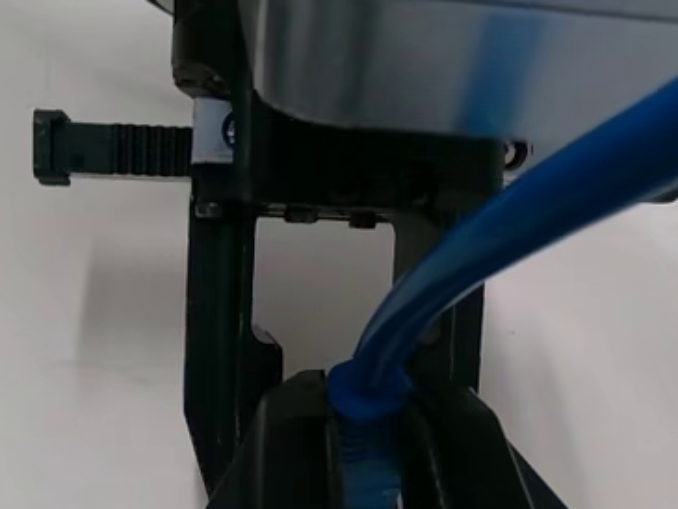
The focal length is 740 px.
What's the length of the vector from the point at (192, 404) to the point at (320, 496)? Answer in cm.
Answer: about 5.5 cm
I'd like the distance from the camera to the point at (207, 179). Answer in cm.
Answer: about 11.2 cm
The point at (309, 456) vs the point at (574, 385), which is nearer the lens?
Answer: the point at (309, 456)
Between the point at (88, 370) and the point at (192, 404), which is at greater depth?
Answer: the point at (88, 370)
